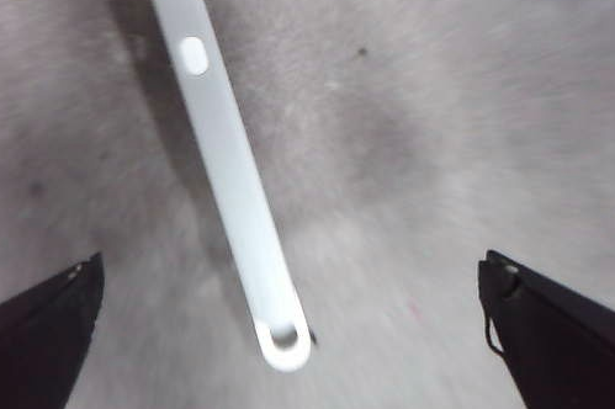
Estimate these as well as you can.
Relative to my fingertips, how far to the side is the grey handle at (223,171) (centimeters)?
left by 2.8 centimeters
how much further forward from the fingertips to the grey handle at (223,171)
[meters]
approximately 0.089 meters
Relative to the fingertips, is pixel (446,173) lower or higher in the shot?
higher
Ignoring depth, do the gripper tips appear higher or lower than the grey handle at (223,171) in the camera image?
lower
